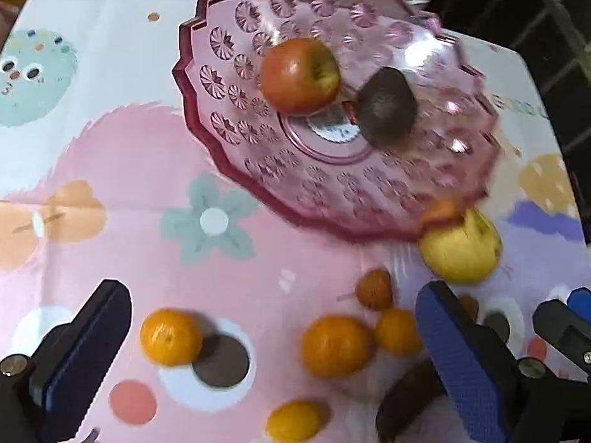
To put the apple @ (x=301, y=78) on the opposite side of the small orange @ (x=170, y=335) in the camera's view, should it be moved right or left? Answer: left
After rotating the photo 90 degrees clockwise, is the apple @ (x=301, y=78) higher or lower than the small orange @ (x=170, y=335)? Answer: lower
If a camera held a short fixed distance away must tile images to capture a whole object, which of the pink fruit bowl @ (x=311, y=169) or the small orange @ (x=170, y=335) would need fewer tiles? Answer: the small orange
